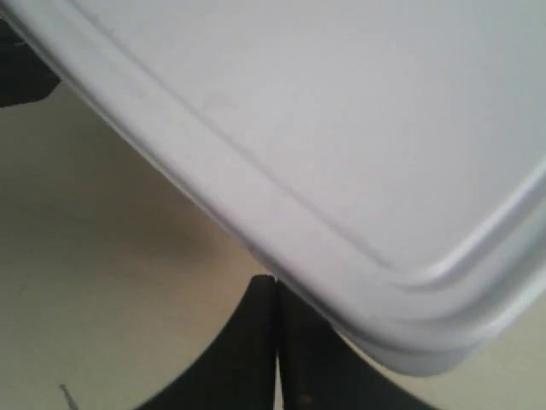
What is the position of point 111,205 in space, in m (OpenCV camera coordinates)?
(-0.069, 0.007, 0.183)

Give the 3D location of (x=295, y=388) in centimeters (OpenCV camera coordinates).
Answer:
(0.4, 3.1, 6.7)

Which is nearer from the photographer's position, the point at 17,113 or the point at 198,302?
the point at 198,302

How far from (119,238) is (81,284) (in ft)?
0.077

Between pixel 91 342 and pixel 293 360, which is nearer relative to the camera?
pixel 293 360

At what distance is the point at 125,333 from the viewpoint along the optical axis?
6.55 inches

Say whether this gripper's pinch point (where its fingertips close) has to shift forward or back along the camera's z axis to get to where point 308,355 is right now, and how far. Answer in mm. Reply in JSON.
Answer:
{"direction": "back", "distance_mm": 44}

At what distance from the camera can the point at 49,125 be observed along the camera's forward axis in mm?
200

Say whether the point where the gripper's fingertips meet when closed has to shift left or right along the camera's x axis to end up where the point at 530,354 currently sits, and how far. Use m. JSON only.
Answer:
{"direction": "right", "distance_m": 0.088}

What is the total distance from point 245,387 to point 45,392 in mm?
135

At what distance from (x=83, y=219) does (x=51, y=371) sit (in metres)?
0.061

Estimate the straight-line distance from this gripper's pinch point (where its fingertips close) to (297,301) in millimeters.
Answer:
23

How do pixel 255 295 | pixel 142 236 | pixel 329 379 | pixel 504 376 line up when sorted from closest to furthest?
pixel 329 379, pixel 255 295, pixel 504 376, pixel 142 236

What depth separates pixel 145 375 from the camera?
161 mm

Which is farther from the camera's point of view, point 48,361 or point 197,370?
point 48,361

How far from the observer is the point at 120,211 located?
0.182m

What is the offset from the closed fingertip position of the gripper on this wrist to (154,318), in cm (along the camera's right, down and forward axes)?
(-4.8, 1.7, 4.7)

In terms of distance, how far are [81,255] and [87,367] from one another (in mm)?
44

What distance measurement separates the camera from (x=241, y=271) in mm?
168

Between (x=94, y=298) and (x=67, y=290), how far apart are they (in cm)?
1.2

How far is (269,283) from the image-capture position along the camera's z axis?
0.358ft

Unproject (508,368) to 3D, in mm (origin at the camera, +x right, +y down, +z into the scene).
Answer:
(82, 62, 146)

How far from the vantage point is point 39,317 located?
172 mm

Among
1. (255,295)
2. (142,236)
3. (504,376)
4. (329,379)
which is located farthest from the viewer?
(142,236)

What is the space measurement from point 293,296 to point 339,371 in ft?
0.098

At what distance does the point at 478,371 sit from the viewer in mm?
147

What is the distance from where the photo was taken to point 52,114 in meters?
0.201
